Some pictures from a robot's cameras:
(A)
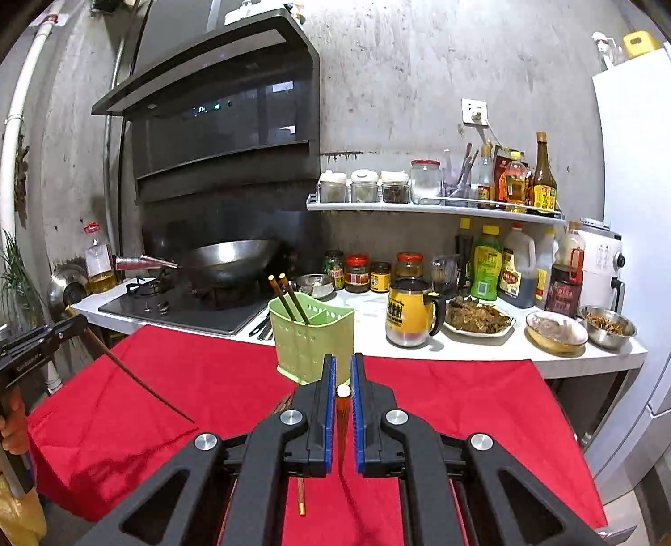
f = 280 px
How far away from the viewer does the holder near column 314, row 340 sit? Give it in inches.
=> 15.9
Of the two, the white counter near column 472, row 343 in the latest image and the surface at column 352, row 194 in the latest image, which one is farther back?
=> surface at column 352, row 194 in the latest image
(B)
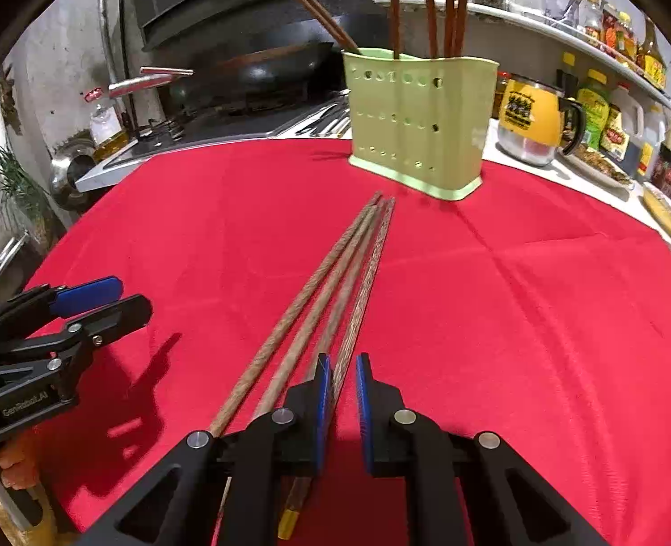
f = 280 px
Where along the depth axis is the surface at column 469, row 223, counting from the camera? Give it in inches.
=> 8.3
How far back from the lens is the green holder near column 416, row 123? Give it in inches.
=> 8.2
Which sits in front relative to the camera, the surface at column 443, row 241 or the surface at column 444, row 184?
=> surface at column 443, row 241
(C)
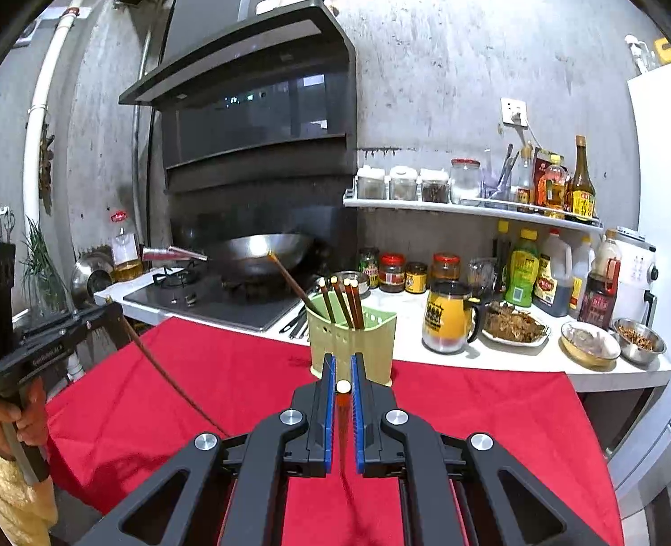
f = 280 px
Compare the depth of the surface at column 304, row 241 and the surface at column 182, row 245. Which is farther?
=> surface at column 182, row 245
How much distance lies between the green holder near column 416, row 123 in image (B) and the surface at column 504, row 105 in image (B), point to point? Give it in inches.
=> 9.2
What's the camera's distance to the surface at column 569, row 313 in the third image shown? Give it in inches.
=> 24.8
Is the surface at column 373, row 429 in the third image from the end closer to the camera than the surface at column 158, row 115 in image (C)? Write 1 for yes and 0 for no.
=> 1
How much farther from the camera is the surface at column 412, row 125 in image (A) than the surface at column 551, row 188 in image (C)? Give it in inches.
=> 7.8
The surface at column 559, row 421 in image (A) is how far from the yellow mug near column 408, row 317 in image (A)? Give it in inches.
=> 14.2
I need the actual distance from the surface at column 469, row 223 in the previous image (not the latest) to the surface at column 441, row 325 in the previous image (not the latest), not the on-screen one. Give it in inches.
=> 4.3
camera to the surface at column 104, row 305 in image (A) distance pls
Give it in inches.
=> 32.2
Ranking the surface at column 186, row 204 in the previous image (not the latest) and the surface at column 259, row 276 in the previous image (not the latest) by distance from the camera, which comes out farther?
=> surface at column 186, row 204 in the previous image (not the latest)
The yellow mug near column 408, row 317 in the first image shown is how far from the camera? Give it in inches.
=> 21.1
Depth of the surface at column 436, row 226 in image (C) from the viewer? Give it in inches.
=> 32.7
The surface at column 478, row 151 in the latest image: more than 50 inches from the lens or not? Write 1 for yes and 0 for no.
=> 0
